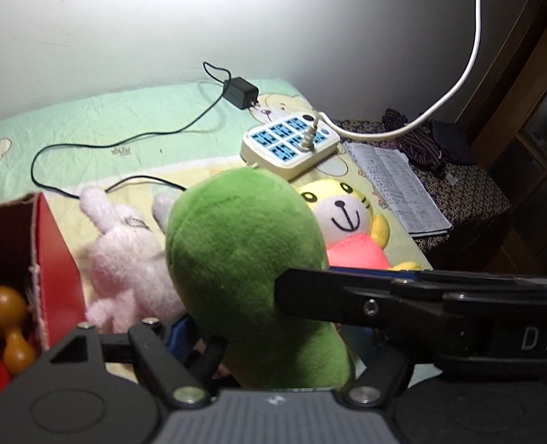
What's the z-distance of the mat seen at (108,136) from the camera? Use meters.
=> ~0.419 m
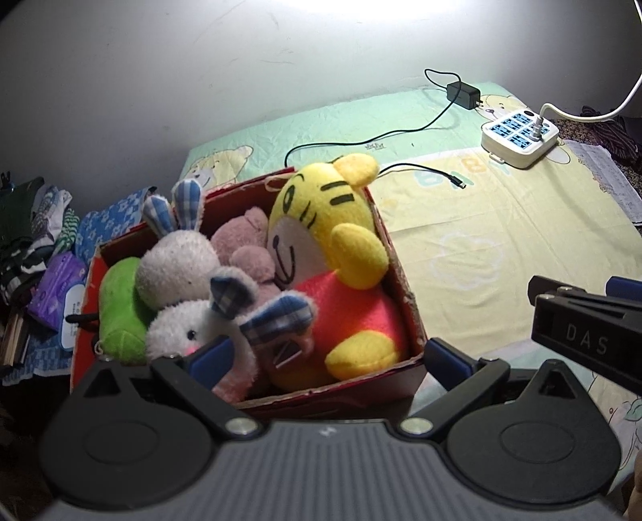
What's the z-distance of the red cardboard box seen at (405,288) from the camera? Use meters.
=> ~0.174 m
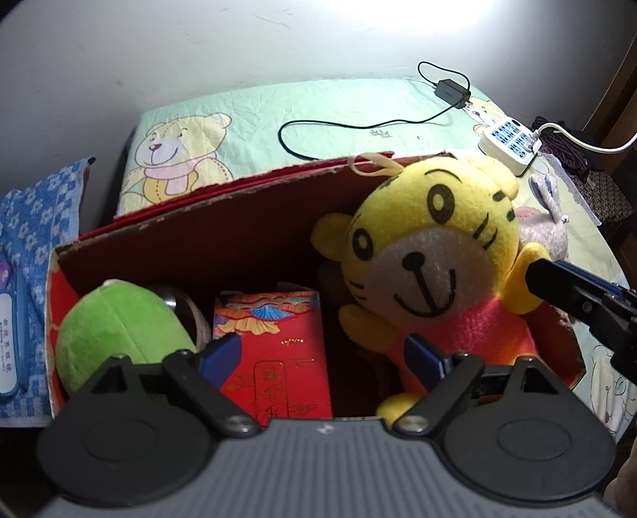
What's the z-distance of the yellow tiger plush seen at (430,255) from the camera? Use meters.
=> ~0.154 m
